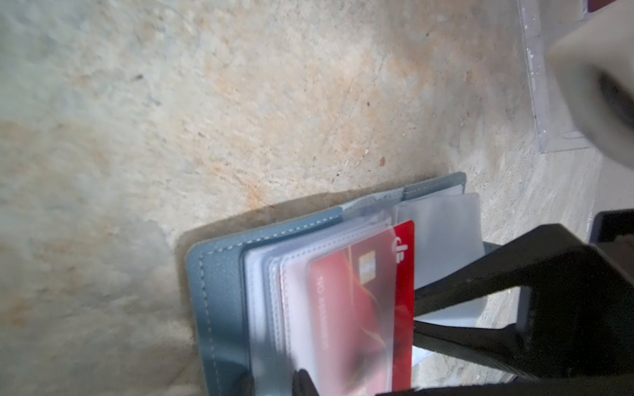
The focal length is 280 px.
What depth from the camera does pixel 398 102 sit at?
0.137 m

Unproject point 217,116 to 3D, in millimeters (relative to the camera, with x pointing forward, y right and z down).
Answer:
(77, -28, -21)

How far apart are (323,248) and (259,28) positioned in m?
0.066

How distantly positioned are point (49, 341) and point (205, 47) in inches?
3.03

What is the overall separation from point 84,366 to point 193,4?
0.291 ft

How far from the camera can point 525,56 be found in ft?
0.786

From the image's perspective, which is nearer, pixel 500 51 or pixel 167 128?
pixel 167 128

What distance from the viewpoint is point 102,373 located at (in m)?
0.060

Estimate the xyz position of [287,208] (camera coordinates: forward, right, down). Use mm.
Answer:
(98, -11, 4)

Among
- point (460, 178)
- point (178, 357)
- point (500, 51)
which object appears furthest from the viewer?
point (500, 51)

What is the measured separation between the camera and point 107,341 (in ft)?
0.200

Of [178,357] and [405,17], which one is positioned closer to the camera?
[178,357]

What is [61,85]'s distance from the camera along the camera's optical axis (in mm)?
53

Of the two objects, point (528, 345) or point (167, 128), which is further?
point (528, 345)

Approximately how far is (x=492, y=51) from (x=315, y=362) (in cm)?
20.0

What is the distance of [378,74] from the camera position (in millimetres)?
125

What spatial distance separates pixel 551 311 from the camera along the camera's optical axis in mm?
123

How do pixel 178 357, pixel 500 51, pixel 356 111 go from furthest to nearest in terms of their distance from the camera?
1. pixel 500 51
2. pixel 356 111
3. pixel 178 357

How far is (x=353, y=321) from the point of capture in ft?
0.353

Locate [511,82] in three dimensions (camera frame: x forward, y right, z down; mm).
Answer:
(229, 133, -74)

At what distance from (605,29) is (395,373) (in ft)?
0.410

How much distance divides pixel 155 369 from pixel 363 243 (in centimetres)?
7.7

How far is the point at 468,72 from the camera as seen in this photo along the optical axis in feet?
0.593
